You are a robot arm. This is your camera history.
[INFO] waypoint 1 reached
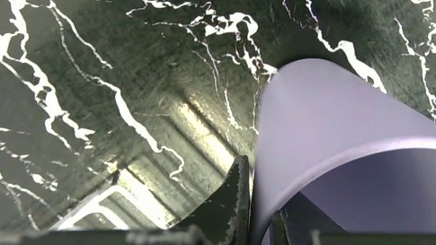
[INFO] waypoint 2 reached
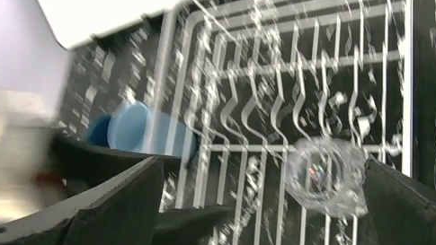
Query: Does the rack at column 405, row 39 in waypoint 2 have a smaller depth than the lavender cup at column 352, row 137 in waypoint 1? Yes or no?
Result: no
